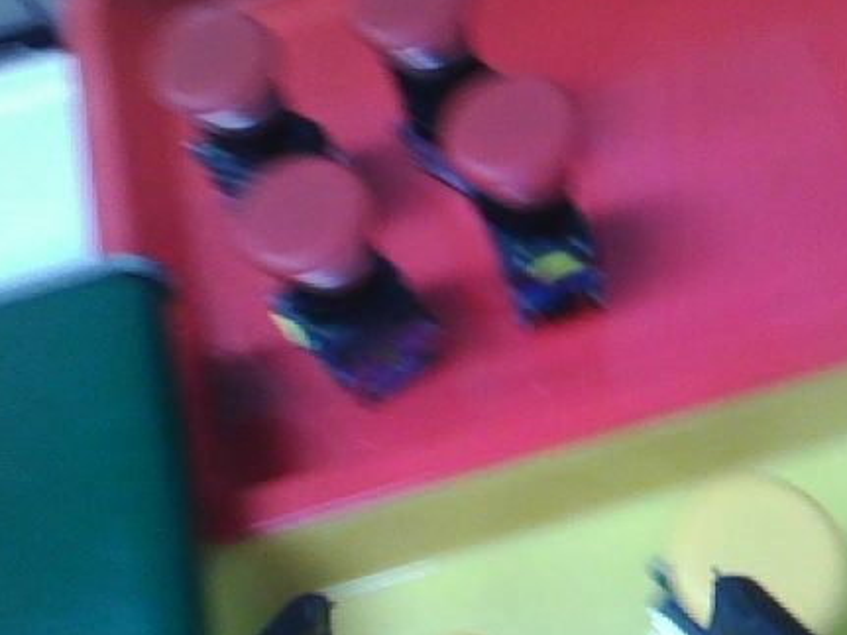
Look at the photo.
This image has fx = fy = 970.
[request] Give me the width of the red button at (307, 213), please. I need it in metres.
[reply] 0.036
